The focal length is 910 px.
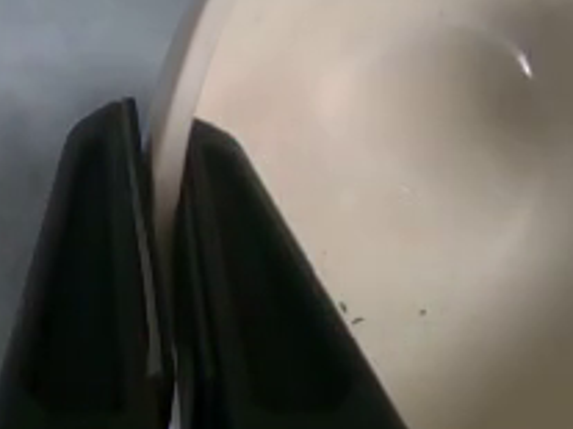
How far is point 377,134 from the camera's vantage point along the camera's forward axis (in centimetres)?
18.8

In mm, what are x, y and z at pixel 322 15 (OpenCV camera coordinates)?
(6, -36, 170)

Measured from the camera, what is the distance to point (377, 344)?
0.190 meters

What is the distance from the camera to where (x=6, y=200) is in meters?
0.603

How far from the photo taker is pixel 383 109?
18.8 centimetres

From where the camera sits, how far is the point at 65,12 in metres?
0.601

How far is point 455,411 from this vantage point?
191 mm

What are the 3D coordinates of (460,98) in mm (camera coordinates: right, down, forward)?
(34, -24, 194)

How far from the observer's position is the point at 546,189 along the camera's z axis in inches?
7.91

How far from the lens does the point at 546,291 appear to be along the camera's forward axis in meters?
0.200

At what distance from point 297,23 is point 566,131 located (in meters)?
0.065

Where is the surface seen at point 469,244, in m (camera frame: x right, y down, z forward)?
(0.036, 0.006, 0.198)

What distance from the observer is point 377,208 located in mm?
190
